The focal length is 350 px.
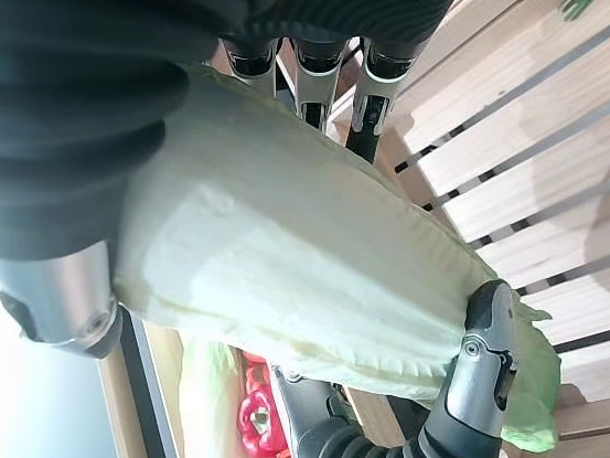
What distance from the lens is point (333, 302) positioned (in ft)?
0.338

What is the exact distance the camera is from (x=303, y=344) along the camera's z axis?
0.104 meters

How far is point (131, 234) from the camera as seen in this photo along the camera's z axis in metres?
0.078

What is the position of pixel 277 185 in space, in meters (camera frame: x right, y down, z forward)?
(-0.007, -0.011, 0.089)

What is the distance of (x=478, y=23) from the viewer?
404 millimetres

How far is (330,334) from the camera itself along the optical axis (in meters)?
0.106

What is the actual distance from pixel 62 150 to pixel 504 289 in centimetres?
13.7

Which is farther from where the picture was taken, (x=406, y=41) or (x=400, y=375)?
(x=400, y=375)

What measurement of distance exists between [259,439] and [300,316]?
387 mm

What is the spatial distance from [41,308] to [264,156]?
58mm

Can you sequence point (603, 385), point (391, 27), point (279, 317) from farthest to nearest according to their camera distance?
point (603, 385), point (279, 317), point (391, 27)

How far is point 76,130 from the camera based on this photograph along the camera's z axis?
1.93 inches

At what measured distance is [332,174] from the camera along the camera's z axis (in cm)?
10.1

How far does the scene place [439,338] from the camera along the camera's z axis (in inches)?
4.71

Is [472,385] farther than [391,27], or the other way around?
[472,385]

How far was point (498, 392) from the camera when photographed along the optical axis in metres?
0.116

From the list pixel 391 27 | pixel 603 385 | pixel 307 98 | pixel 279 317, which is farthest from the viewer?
pixel 603 385

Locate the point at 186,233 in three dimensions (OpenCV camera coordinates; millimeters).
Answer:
(-29, 1, 83)

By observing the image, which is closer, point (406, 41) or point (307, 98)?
point (406, 41)

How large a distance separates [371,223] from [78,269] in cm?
7.8

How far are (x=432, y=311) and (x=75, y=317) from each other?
0.343ft

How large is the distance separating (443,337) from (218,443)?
0.399m

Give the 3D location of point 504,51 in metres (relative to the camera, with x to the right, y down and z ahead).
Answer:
(0.257, -0.229, 0.468)
